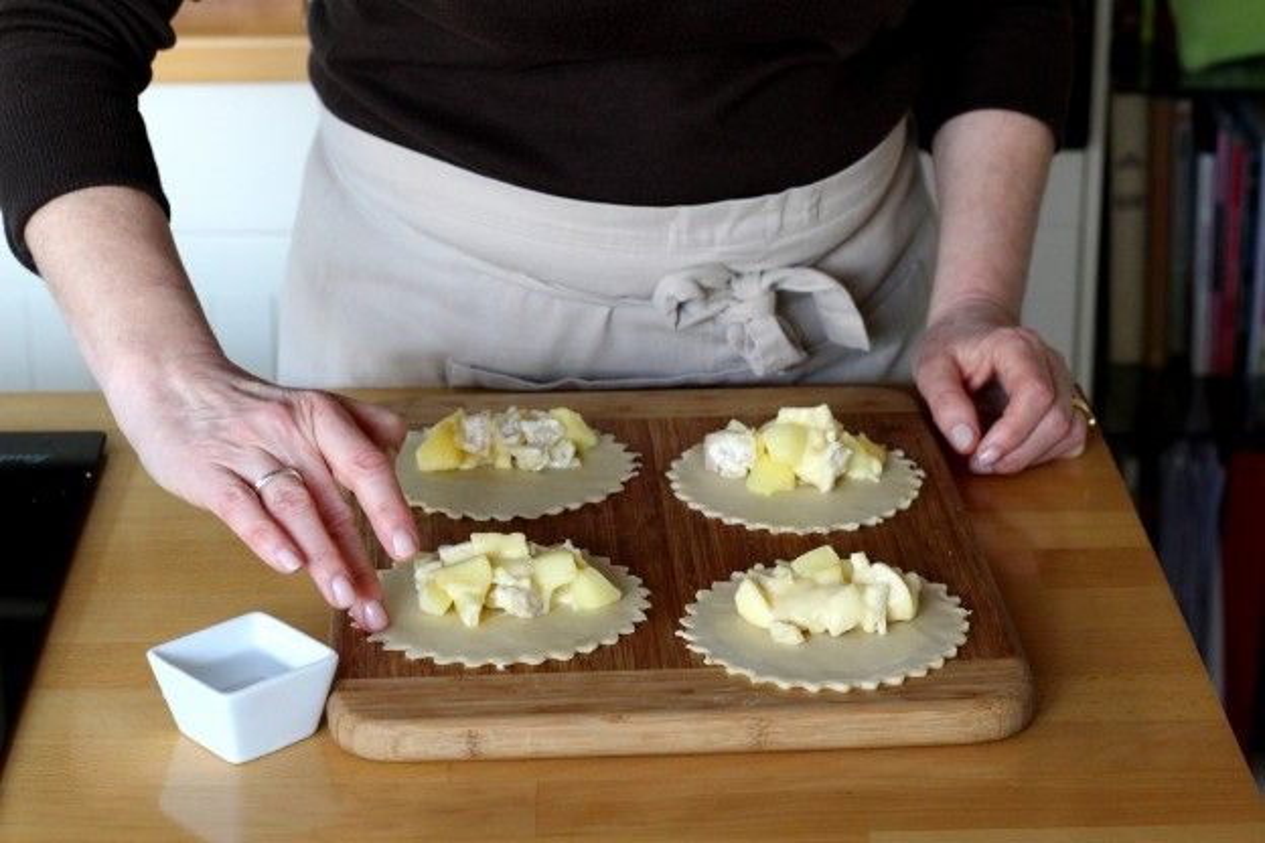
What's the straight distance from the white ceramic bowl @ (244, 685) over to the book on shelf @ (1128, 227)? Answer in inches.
Approximately 48.2in

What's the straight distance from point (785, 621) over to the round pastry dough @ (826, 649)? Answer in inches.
Approximately 0.9in

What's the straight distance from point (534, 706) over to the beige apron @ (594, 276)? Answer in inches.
Approximately 15.2in

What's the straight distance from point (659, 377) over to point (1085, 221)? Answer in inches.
Approximately 29.3in

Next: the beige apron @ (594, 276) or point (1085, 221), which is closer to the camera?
The beige apron @ (594, 276)

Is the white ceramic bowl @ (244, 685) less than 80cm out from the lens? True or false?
False

